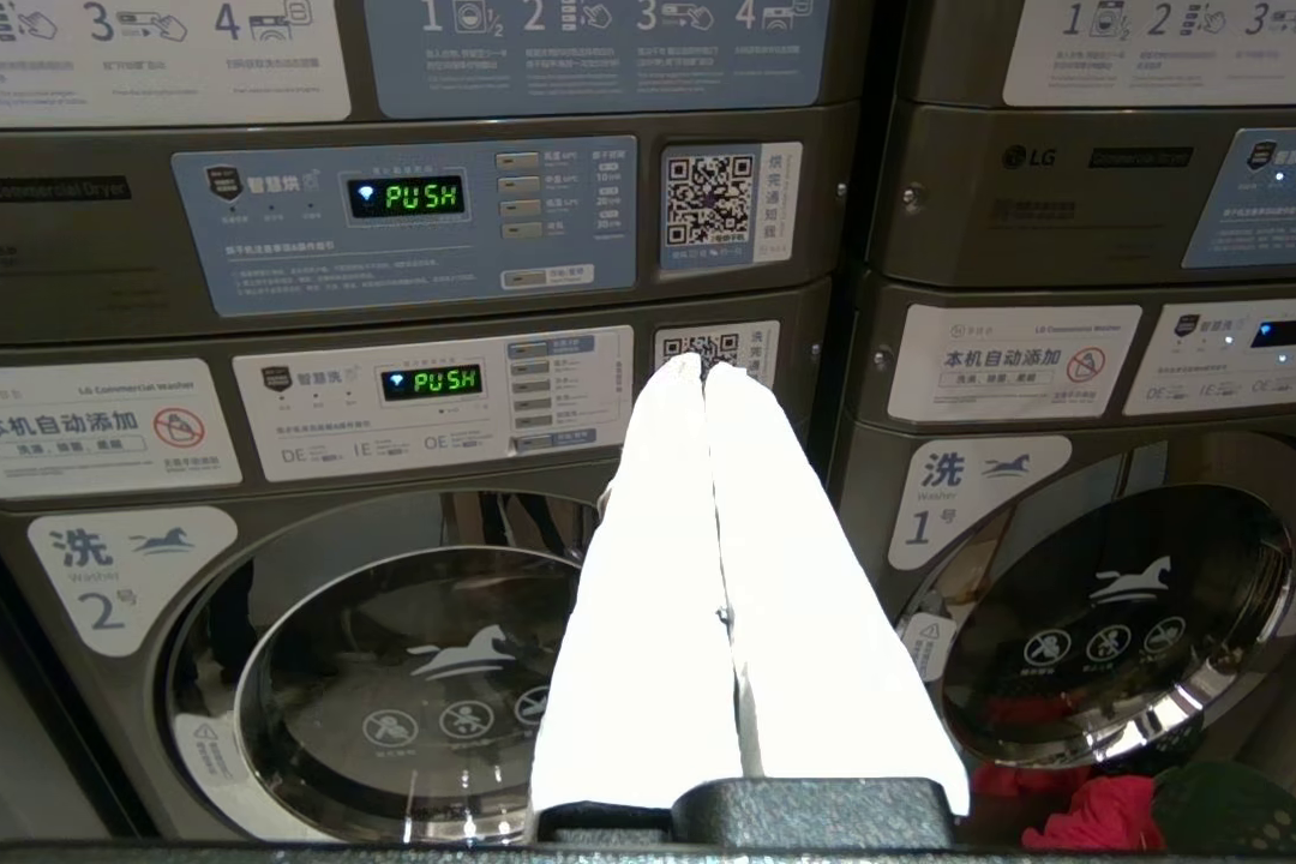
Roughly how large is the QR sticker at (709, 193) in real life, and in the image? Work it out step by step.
Real size: about 6.0 cm
Endpoints: (708, 243), (711, 154)
Size in the image = sqrt((711 - 708)^2 + (243 - 154)^2) = 89 px
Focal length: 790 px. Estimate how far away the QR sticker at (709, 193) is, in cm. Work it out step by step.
Depth = focal length * real size / size in the image = 790 * 6.0 / 89 = 53.3 cm
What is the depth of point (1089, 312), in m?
0.623
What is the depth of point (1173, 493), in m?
0.765
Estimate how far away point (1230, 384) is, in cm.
67.8
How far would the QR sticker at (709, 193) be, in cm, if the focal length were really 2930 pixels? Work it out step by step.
Depth = focal length * real size / size in the image = 2930 * 6.0 / 89 = 197.5 cm
